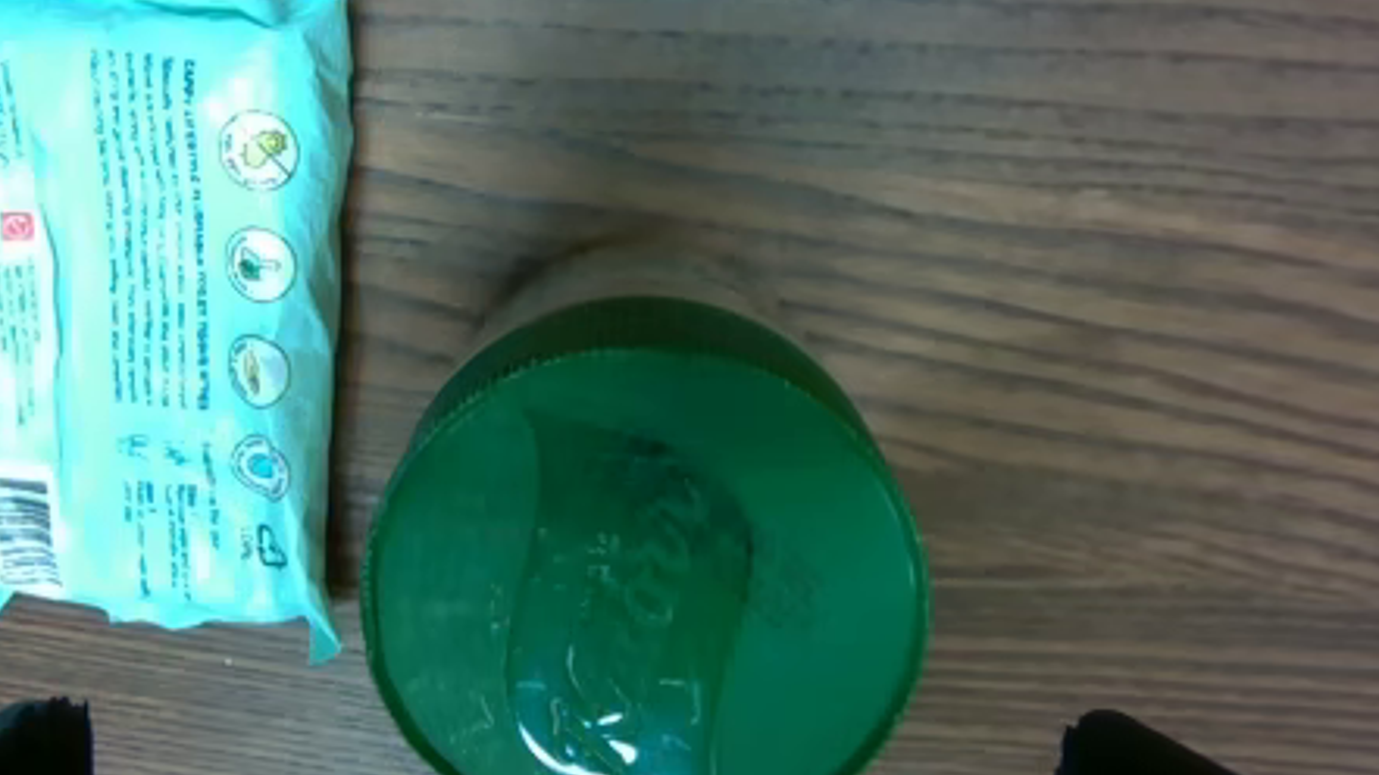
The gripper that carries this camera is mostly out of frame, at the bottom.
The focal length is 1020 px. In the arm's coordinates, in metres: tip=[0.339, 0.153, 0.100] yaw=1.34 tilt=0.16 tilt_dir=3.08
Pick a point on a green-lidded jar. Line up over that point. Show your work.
Green-lidded jar: at (642, 567)
Where the gripper would land: (578, 676)
Offset right in the picture ≈ 0.006 m
Offset up in the picture ≈ 0.013 m
Picture right, in the arm's axes = (cos(yaw), sin(yaw)) = (cos(1.34), sin(1.34)) = (0.229, 0.973)
Picture up, in the arm's axes = (-sin(yaw), cos(yaw)) = (-0.973, 0.229)
Move = offset right × picture right + offset up × picture up = 0.006 × (0.229, 0.973) + 0.013 × (-0.973, 0.229) = (-0.011, 0.009) m
Target = tip + move = (0.339, 0.153) + (-0.011, 0.009) = (0.328, 0.162) m
Distance to move = √((-0.011)² + 0.009²) = 0.014 m
Lined up to begin with (within 0.02 m)? 0.014 < 0.02, so yes
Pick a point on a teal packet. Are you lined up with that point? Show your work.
Teal packet: at (117, 89)
Where the gripper would land: (578, 676)
Offset right in the picture ≈ -0.076 m
Offset up in the picture ≈ 0.061 m
Picture right, in the arm's axes = (cos(yaw), sin(yaw)) = (cos(1.34), sin(1.34)) = (0.229, 0.973)
Picture up, in the arm's axes = (-sin(yaw), cos(yaw)) = (-0.973, 0.229)
Move = offset right × picture right + offset up × picture up = -0.076 × (0.229, 0.973) + 0.061 × (-0.973, 0.229) = (-0.077, -0.060) m
Target = tip + move = (0.339, 0.153) + (-0.077, -0.060) = (0.262, 0.093) m
Distance to move = √((-0.077)² + (-0.060)²) = 0.098 m
Lined up (within 0.02 m)? 0.098 ≥ 0.02, so no
